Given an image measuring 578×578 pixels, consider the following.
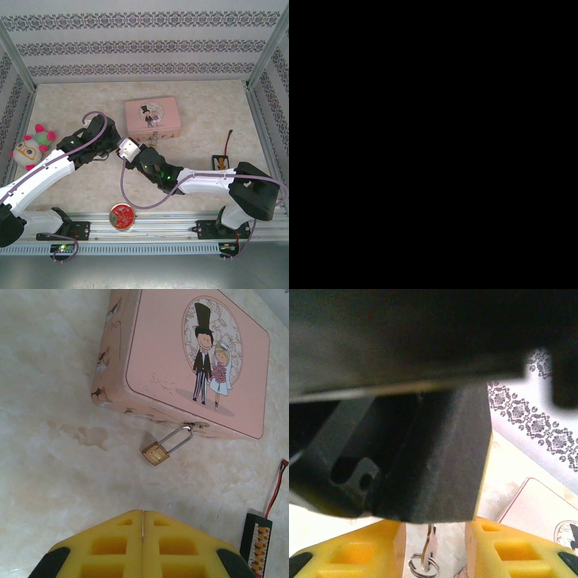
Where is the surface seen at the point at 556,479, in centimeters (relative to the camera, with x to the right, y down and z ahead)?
(29.2, 11.0, 55.9)

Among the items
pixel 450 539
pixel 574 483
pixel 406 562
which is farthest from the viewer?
pixel 574 483

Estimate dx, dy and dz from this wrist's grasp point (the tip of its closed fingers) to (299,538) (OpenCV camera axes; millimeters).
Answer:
(-148, 79, 163)

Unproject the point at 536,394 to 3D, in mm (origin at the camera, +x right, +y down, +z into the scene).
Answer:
(244, -93, 557)

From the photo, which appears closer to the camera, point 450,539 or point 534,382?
point 450,539

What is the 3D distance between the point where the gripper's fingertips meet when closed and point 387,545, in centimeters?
3.0

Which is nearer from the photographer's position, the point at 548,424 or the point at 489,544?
the point at 489,544

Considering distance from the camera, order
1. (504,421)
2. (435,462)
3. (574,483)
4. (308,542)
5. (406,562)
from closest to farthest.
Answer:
1. (435,462)
2. (308,542)
3. (406,562)
4. (574,483)
5. (504,421)

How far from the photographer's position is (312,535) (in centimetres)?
26.3

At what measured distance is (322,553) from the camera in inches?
2.45

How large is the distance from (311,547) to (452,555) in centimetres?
27.8

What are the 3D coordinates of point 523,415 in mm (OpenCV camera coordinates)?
(224, -46, 587)

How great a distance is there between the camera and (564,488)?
20.71 inches

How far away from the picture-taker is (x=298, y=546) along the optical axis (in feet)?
0.82

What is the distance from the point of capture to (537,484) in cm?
34.8

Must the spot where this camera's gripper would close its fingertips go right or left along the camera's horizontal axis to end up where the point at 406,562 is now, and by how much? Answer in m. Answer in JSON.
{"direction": "left", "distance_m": 0.034}

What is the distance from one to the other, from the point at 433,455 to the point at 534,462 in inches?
23.06

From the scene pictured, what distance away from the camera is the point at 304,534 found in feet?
0.86

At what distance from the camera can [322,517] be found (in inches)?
11.13

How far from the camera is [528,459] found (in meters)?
0.57

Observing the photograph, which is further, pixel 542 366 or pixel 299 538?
pixel 542 366

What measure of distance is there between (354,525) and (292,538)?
66 millimetres

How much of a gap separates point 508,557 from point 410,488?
0.04 m

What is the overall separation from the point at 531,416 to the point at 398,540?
56.4 centimetres

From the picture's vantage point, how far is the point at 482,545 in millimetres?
66

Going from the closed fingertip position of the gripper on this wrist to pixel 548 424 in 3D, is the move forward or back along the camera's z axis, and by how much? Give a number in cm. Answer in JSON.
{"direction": "forward", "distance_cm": 45.9}

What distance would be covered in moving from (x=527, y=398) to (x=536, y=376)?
0.05 metres
